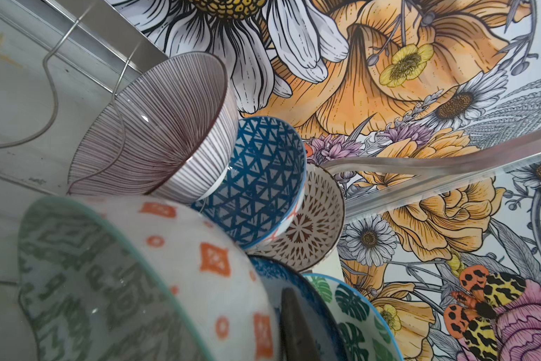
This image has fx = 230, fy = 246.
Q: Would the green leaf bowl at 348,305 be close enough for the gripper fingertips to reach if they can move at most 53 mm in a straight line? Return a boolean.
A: false
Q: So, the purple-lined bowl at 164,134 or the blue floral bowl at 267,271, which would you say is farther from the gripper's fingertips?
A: purple-lined bowl
